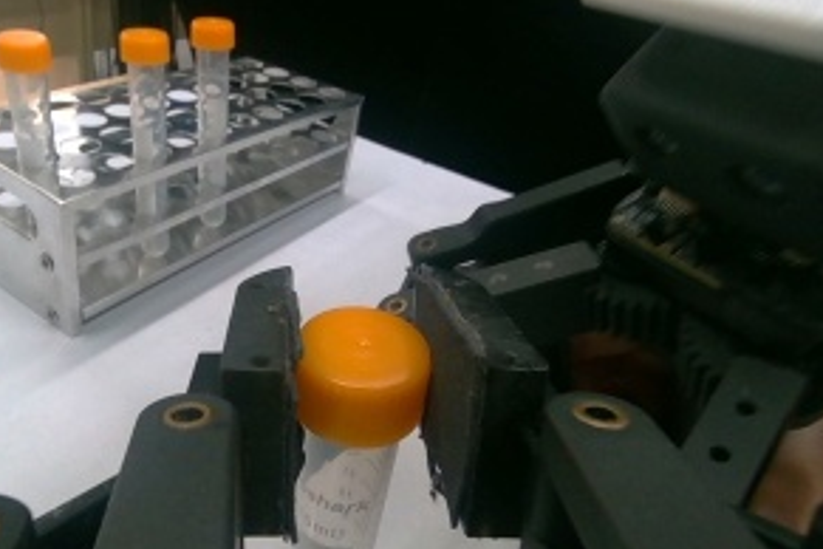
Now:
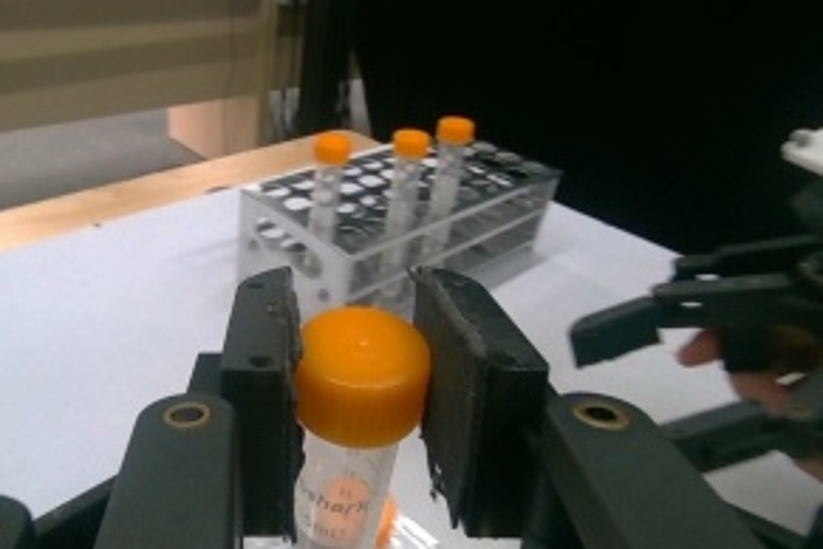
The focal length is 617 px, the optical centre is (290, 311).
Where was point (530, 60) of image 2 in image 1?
[353, 6]
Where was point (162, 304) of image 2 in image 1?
out of view
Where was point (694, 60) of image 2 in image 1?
[507, 1]
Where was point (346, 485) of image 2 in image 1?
moved
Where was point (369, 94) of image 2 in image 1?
hidden
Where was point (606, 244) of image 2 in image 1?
[424, 183]
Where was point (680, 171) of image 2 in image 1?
[503, 115]
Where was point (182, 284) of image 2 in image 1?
out of view
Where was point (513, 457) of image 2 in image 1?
on the gripper
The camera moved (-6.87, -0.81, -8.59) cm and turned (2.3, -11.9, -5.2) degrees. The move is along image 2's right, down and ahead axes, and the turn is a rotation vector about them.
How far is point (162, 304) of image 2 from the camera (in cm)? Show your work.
Same point in image 1: out of view, so can't triangulate
Depth by eye ≈ 42.3 cm
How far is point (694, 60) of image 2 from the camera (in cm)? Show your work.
Same point in image 1: (507, 1)
Lens distortion: small
With the camera's turn undone = (507, 1) rotated by (-2.3, 11.9, 5.2) degrees = (688, 29)
Disparity in y = 29 - 60 = -31 px
Pixels from centre = 29 - 311 = -282 px
Depth = (focal length · move down - pixels from centre · move ahead) / disparity = (617 · (-0.81) - (-282) · (-8.59)) / (-31) = (-499.77 - 2422.38) / (-31) = -2922.15 / (-31) = 94.3 cm
